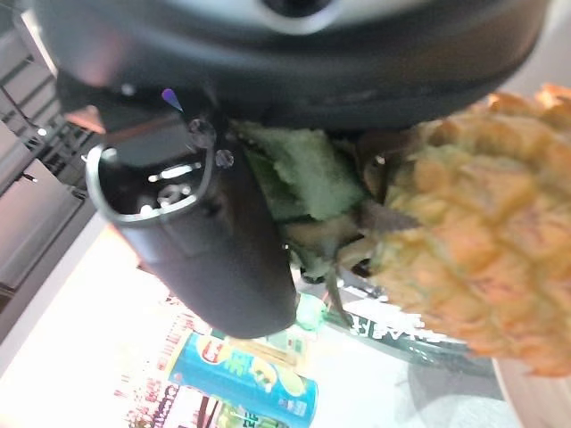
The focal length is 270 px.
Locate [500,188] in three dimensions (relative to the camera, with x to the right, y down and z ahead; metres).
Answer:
(0.058, -0.009, 0.070)

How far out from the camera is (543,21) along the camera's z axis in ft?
0.161

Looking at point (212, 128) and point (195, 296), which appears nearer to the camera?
point (212, 128)

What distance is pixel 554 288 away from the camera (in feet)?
0.230

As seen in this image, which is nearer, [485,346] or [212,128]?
[212,128]

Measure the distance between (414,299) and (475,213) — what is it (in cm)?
3.4

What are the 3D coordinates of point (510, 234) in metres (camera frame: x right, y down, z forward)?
(0.061, 0.003, 0.070)

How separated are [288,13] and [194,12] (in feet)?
0.047

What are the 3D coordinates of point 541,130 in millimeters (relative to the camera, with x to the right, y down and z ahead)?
(70, -25, 70)

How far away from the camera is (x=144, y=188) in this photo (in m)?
0.061

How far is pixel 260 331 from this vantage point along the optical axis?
0.098 metres

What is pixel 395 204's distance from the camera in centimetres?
8.2

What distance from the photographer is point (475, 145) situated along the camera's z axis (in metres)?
0.074

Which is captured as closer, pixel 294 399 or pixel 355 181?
pixel 355 181

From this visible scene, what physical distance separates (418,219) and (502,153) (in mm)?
28

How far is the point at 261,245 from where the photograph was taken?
2.93 inches

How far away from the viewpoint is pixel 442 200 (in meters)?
0.075

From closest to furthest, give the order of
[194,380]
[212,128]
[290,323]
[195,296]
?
[212,128] → [195,296] → [290,323] → [194,380]

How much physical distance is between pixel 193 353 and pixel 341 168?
13.08 inches

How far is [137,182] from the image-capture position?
61 mm

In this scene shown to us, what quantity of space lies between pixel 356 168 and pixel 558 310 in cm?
6.9

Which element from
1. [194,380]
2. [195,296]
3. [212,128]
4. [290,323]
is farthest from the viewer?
[194,380]
